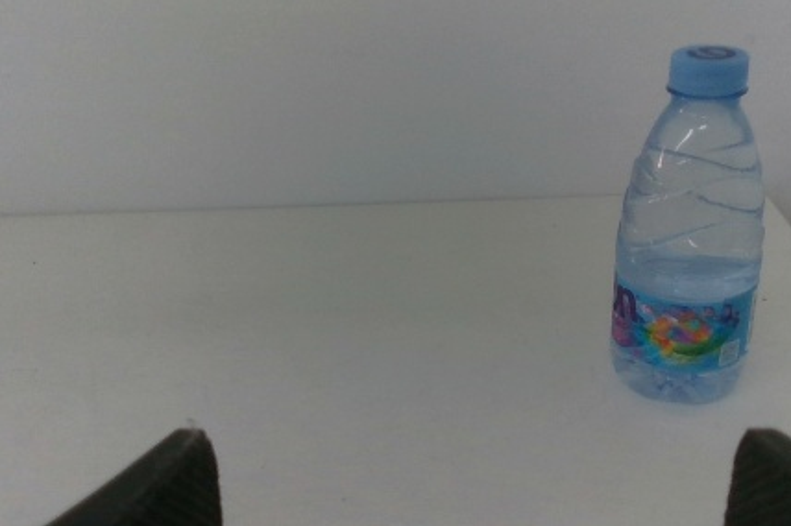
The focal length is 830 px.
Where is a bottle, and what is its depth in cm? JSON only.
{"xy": [693, 203], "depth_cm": 35.7}
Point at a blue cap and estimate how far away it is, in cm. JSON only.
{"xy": [710, 67], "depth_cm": 33.1}
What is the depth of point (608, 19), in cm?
57.9
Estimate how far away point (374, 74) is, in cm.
60.6
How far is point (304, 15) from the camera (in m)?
0.59
